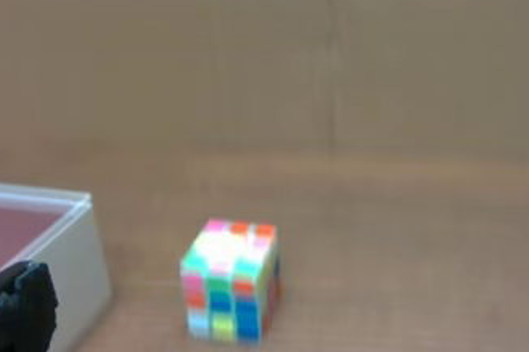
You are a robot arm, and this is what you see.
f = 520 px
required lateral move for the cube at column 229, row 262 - left
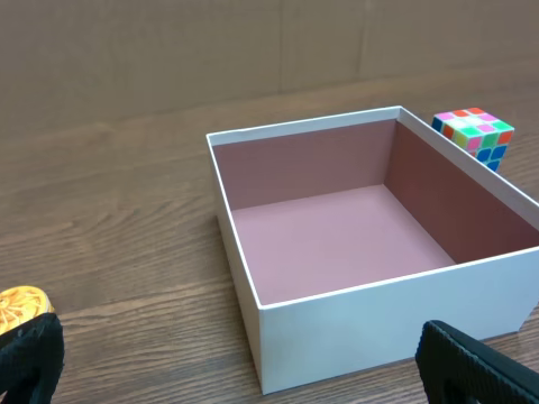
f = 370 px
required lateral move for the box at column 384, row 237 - right
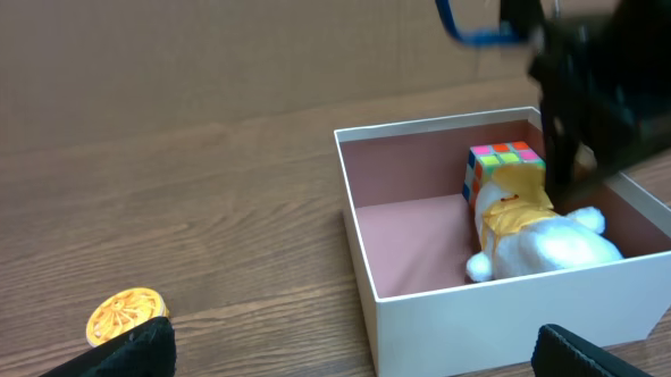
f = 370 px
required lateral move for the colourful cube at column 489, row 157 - right
